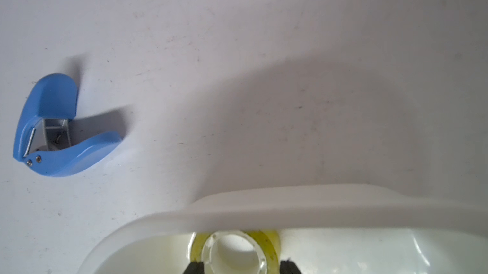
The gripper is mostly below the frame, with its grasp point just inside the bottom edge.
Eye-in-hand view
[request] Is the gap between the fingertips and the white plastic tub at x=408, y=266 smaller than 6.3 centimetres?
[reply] No.
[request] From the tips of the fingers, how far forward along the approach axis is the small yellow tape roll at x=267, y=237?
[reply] That'd be 1.4 centimetres.
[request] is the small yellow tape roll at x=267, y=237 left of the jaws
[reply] No.
